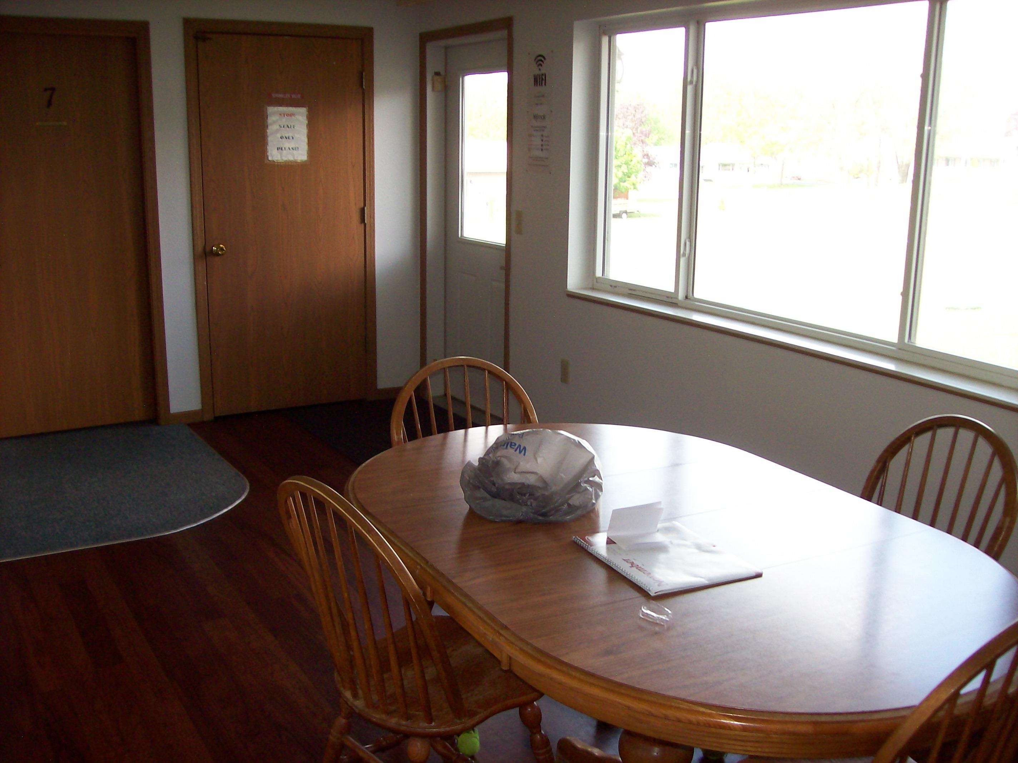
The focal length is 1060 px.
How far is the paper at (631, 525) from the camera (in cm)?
207.7
